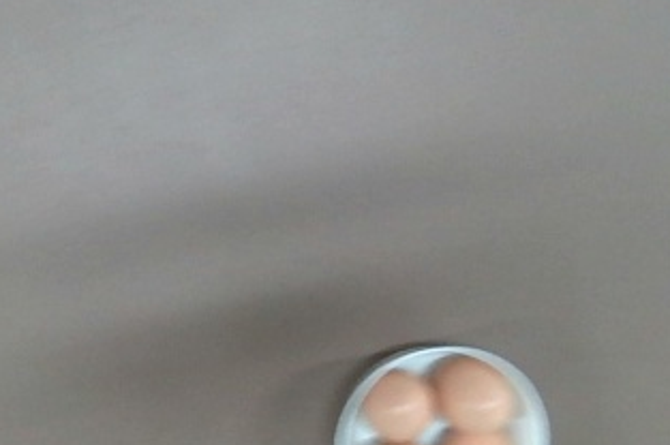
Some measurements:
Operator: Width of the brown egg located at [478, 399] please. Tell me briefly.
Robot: Probably around 1.9 inches.
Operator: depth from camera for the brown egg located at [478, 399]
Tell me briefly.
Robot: That's 18.5 inches.
